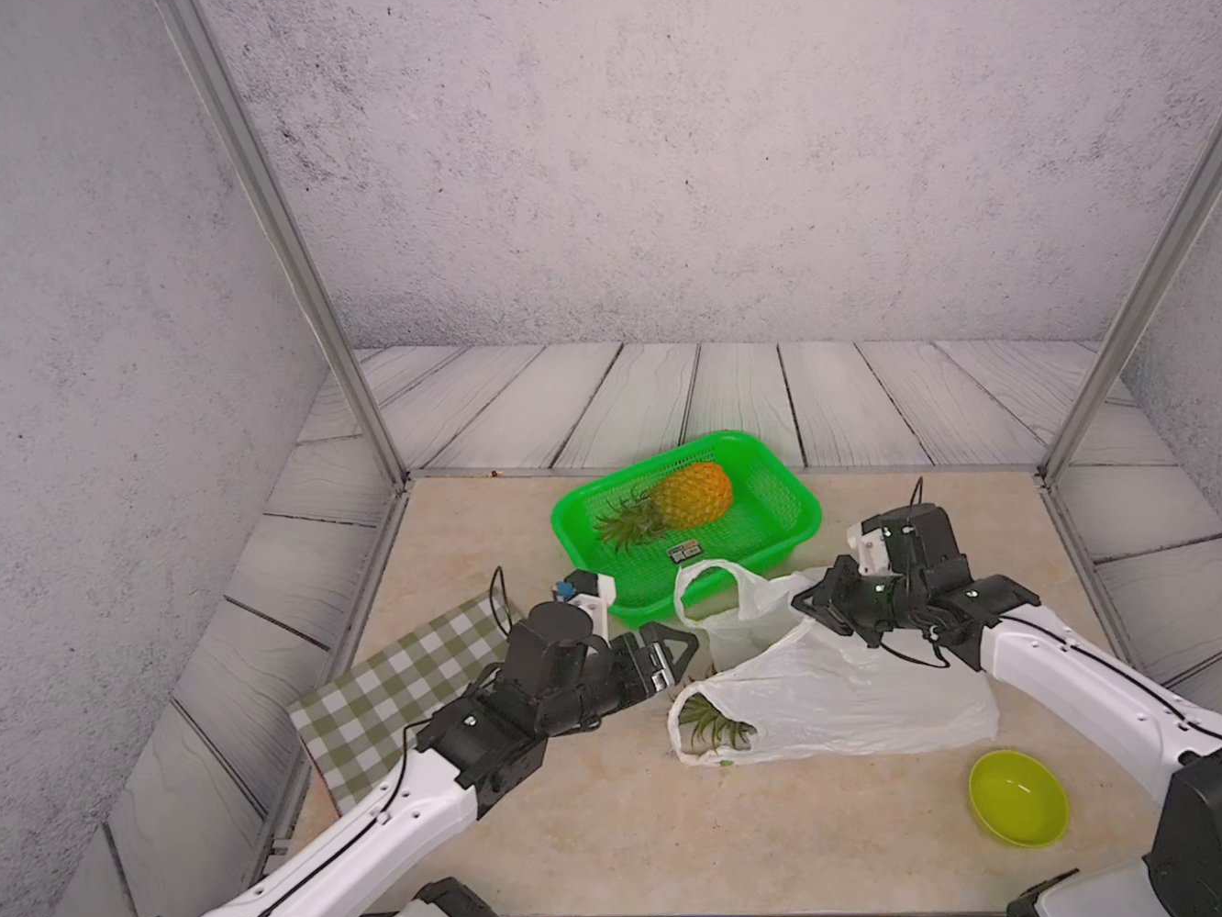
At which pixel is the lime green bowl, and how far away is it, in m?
(1017, 799), 0.854 m
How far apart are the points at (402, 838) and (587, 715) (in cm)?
19.6
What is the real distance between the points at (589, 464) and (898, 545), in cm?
71.1
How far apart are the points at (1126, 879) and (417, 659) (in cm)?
84.9
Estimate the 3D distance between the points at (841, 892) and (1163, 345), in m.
0.86
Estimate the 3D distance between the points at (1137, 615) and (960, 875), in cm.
52.6
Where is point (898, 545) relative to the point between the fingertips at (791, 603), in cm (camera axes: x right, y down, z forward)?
8.1, -7.6, -16.4
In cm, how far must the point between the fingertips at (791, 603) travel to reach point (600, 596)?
25.3
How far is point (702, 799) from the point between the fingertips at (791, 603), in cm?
27.1
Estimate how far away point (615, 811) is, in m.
0.86
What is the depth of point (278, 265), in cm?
93.6
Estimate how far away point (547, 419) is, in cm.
118.5
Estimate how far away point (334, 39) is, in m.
0.78
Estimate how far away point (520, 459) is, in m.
1.27
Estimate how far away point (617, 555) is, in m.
1.11
